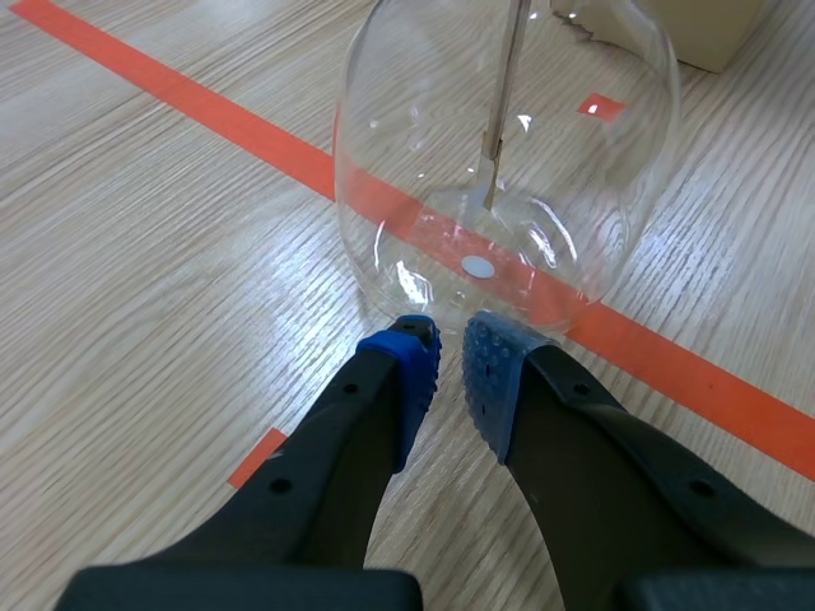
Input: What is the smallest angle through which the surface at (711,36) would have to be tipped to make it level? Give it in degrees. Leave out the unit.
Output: 89
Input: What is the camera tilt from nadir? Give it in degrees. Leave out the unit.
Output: 34
